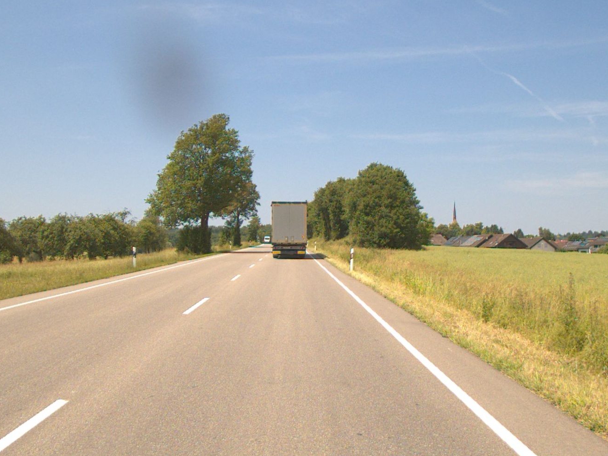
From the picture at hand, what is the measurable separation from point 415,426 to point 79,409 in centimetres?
296

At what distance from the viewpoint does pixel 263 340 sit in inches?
442

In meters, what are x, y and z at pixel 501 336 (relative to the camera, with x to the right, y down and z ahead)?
(3.54, 1.85, 13.38)

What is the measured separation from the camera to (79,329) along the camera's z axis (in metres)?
12.3

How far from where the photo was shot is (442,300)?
867 inches

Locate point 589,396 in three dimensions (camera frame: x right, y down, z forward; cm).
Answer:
(267, 150, 696)

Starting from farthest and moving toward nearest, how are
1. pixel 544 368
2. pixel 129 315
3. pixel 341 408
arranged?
pixel 129 315
pixel 544 368
pixel 341 408

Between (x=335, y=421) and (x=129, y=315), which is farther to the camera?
(x=129, y=315)

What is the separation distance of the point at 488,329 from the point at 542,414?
24.9 feet

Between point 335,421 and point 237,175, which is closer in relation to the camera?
point 335,421

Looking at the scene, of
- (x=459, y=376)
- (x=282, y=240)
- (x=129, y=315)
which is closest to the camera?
(x=459, y=376)

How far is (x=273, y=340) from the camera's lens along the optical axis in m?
11.3

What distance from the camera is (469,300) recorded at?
19719mm

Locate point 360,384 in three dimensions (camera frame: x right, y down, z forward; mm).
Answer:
(604, 1587, 7942)

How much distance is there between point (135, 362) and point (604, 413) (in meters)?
5.47

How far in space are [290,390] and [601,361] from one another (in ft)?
17.4

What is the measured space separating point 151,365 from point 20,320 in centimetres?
562

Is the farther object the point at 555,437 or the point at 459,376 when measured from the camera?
the point at 459,376

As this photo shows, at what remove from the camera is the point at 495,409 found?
6847 millimetres

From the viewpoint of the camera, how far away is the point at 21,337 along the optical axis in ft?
37.4

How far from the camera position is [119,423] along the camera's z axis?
6.22 metres

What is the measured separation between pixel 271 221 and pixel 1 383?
4501cm

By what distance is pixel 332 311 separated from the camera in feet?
51.9
